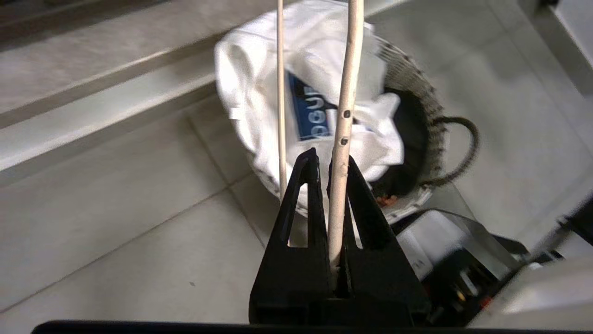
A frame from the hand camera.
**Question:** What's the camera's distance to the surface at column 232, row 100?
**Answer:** about 43.3 centimetres

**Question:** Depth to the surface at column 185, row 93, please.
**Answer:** about 75.6 centimetres

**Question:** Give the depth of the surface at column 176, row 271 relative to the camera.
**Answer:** about 74.2 centimetres

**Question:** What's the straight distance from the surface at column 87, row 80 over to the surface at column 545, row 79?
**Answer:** about 152.8 centimetres

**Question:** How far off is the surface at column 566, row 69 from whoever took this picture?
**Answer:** about 122.5 centimetres

